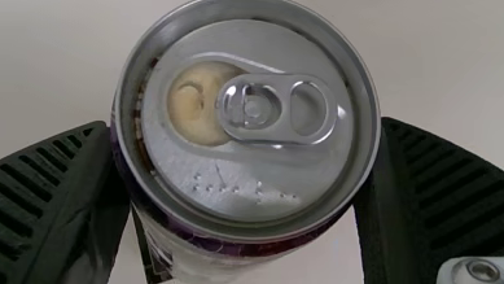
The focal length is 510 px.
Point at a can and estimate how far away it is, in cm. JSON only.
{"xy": [245, 110], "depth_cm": 10.8}
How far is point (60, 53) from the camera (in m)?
0.28
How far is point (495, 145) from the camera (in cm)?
32.5
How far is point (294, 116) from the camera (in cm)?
11.0
